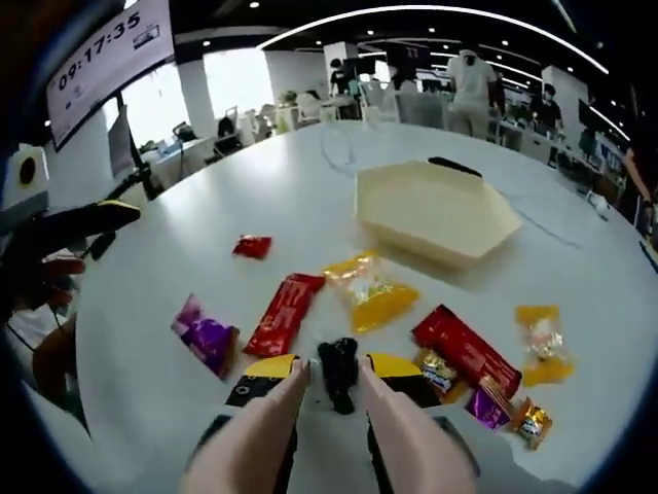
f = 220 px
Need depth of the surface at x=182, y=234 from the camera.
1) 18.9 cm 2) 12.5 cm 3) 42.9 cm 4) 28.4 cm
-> 4
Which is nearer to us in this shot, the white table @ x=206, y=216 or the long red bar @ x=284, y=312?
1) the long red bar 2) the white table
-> 1
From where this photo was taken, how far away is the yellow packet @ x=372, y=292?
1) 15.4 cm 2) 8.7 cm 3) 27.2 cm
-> 1
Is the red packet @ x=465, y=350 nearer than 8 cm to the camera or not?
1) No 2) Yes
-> 1
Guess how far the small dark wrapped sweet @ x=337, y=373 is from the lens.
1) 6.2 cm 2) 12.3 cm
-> 2
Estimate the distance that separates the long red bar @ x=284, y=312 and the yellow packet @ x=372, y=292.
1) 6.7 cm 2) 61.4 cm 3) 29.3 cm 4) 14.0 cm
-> 1
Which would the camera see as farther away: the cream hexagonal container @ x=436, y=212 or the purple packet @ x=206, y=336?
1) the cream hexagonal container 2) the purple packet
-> 1
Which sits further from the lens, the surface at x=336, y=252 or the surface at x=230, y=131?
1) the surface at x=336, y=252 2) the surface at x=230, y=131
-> 2
